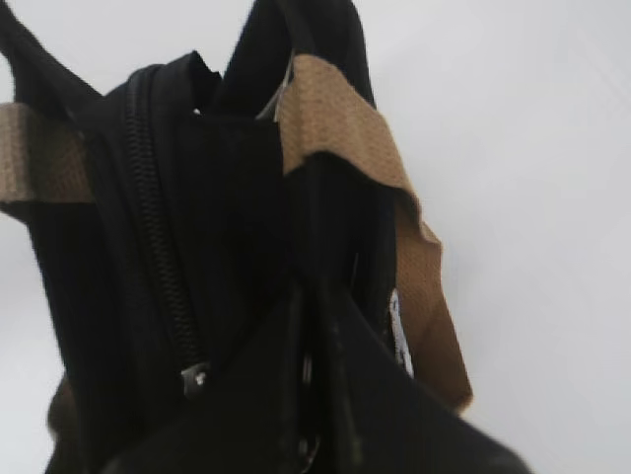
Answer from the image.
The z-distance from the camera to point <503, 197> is 35.4 centimeters.
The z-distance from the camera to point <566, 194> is 36.0 centimeters.
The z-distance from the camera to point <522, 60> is 36.7 centimeters.
